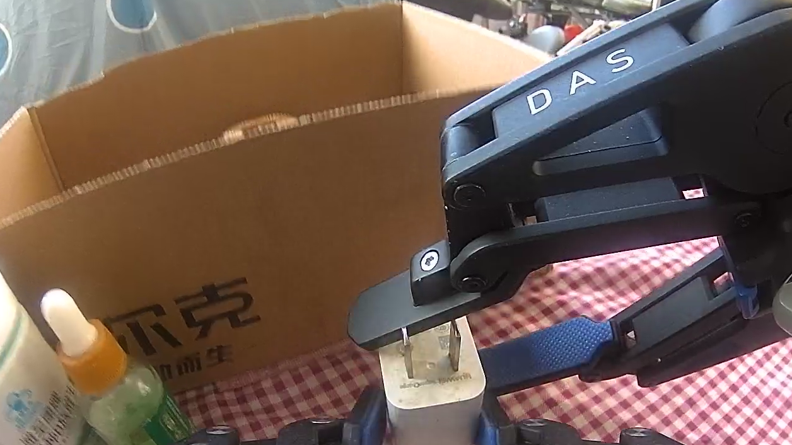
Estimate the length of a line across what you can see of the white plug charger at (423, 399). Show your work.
Real size ≈ 2.3 cm
Edges: (387, 406), (483, 389)
Apparent size = √((483 − 387)² + (406 − 389)²) = 97 px
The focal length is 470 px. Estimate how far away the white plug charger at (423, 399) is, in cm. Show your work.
Depth = focal length × real size / apparent size = 470 × 2.3 / 97 = 11.1 cm
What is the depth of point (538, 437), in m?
0.098
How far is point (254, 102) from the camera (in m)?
0.312
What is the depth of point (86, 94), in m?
0.247
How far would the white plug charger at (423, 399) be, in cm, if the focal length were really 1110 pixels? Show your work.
Depth = focal length × real size / apparent size = 1110 × 2.3 / 97 = 26.3 cm
